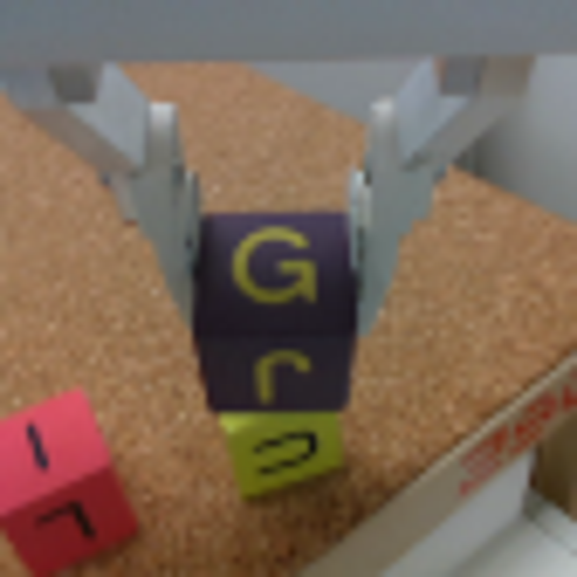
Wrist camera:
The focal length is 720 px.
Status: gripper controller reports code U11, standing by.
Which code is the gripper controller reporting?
The gripper controller is reporting code U11.
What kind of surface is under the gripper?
It is a brown, speckled surface that looks like cork.
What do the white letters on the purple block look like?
The letters on the purple block are yellow, not white, and one of them looks like a G.
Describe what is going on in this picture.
A two-fingered gripper is holding a dark purple block with yellow letters, right by a yellow-green block. A red block sits off to the left on a speckled brown surface. A pale edge with red markings is at the lower right.
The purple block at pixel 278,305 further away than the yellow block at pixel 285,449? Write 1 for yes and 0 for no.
0
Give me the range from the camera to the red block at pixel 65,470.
204mm
